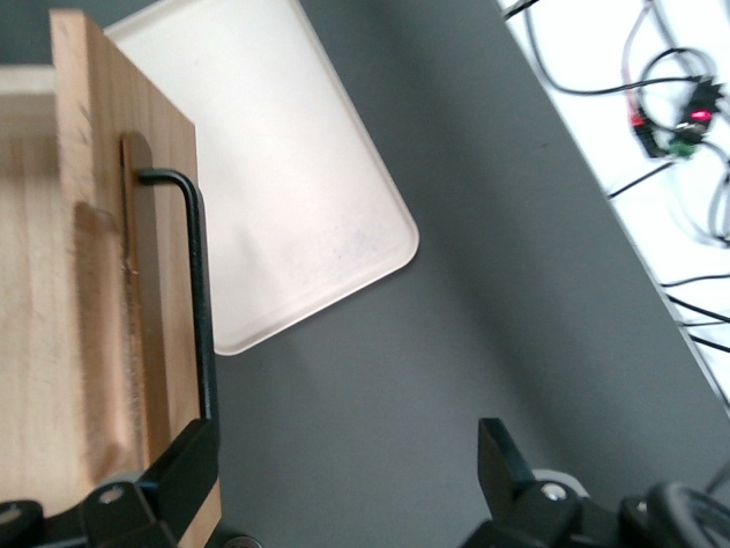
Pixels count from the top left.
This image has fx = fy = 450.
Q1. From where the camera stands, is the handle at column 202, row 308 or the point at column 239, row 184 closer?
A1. handle at column 202, row 308

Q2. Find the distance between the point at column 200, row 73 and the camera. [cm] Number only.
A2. 51.0

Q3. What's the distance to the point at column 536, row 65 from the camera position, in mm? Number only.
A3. 512

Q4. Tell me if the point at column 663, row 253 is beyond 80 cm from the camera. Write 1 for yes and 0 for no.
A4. 0

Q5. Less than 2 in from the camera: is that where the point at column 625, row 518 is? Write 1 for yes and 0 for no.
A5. 0

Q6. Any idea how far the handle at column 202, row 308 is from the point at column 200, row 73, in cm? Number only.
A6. 41.0

